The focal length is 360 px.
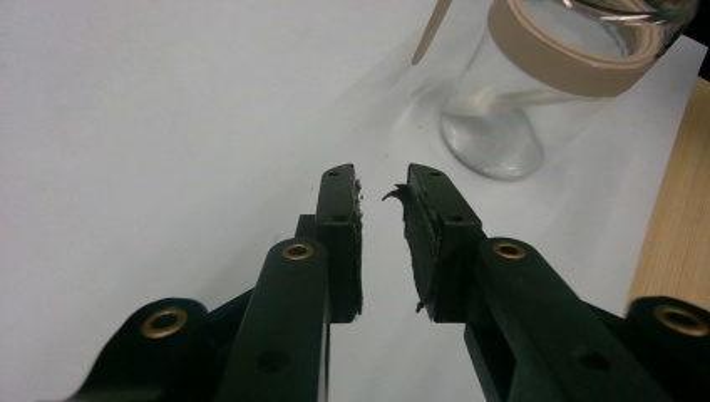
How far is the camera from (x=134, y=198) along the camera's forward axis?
19.1 cm

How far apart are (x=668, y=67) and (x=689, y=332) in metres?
0.380

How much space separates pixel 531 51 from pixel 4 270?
0.846ft

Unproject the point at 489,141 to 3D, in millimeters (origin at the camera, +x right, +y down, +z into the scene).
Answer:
(85, -38, 229)

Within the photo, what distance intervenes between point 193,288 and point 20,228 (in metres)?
0.089

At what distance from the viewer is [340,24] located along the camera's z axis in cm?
28.7

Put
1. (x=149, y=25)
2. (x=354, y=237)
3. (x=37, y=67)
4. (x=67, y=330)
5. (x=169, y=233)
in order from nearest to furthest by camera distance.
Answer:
(x=354, y=237) < (x=67, y=330) < (x=169, y=233) < (x=37, y=67) < (x=149, y=25)

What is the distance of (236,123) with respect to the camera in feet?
0.737

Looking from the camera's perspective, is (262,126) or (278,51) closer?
(262,126)

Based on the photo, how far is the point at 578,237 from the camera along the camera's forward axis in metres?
0.222

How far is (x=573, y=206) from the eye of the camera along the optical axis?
233 millimetres

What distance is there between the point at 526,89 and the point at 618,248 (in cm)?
12.1

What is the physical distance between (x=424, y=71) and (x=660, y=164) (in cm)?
18.5

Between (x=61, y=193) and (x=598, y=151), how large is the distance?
0.337 meters

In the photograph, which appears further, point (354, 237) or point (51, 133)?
point (51, 133)

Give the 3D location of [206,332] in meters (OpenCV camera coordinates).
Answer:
(-0.025, 0.022, 0.061)

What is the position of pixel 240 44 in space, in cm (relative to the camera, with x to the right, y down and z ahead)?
(-8.2, -11.2, 25.8)

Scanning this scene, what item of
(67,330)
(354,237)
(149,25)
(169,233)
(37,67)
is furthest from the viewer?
(149,25)

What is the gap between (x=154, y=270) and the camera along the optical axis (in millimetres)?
174

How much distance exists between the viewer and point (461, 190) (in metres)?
0.226

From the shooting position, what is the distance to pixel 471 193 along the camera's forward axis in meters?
0.226

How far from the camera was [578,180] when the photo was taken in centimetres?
24.4
